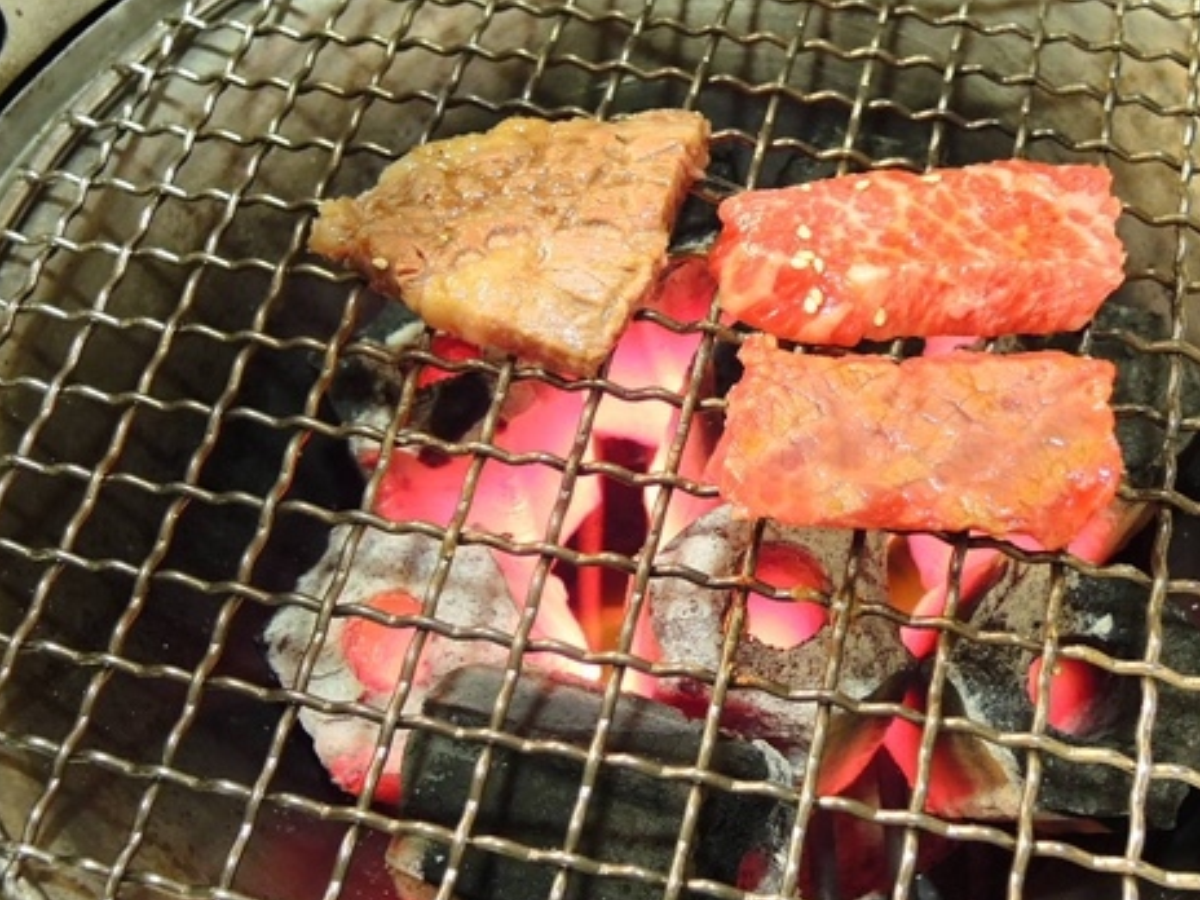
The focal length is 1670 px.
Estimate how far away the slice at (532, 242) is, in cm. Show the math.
Edge pixels: (308, 237), (671, 237)
Actual size ≈ 6.4 cm
Size in pixels = 671 − 308 = 363 px
Distance from the camera = focal length × actual size ÷ size in pixels = 1670 × 6.4 ÷ 363 = 29.4 cm
